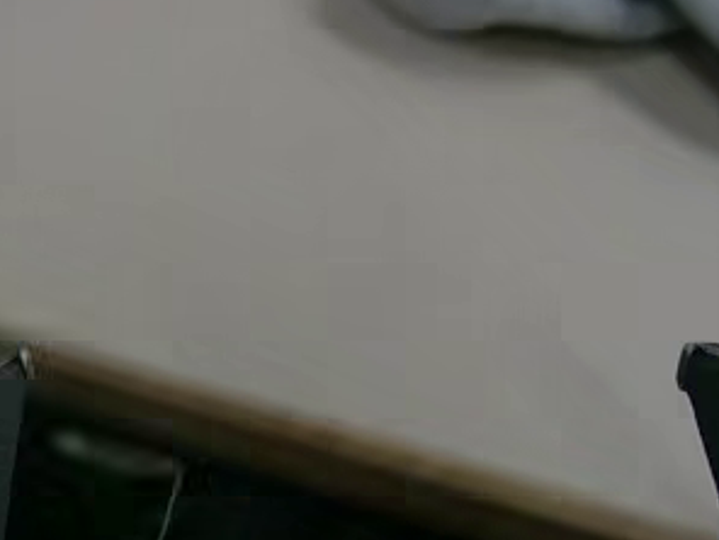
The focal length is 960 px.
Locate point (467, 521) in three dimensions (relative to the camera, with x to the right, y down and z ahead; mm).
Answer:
(19, 44, 171)

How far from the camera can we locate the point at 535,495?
0.551ft

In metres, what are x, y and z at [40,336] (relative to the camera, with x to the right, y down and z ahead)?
(-0.063, 0.013, 0.181)

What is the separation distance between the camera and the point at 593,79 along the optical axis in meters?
0.240

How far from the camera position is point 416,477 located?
174 millimetres

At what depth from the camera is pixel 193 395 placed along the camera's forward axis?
17.9 centimetres

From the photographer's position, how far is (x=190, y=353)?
178 millimetres

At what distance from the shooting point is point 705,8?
0.732 feet

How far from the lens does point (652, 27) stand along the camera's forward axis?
0.234m

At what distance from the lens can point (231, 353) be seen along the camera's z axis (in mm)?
177

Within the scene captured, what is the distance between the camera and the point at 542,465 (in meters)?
0.161
